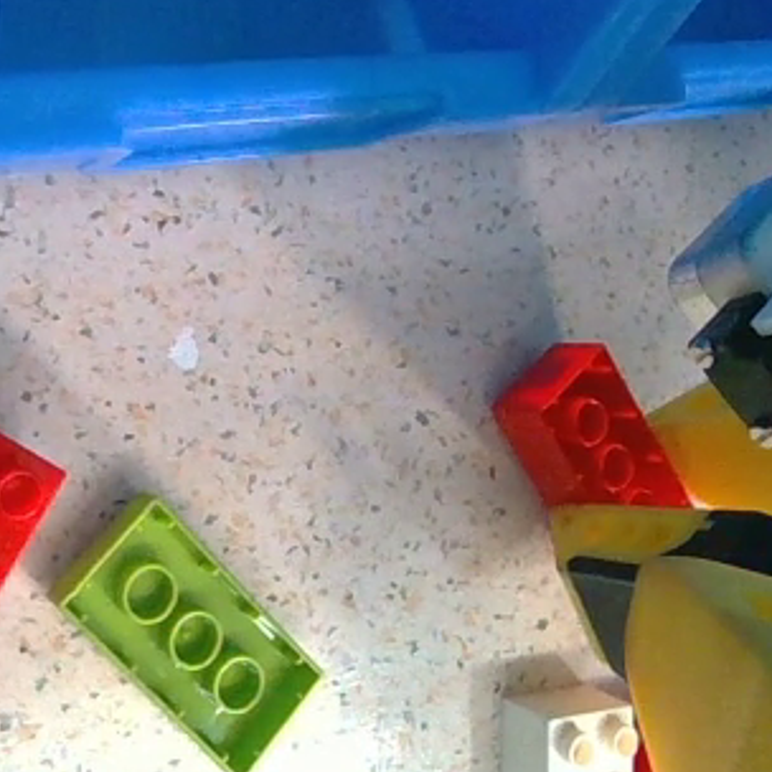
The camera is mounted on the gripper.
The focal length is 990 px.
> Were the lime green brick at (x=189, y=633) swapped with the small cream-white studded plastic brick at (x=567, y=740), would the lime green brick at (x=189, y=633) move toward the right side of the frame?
Yes.
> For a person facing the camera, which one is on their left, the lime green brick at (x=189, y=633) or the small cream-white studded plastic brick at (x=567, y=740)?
The small cream-white studded plastic brick.
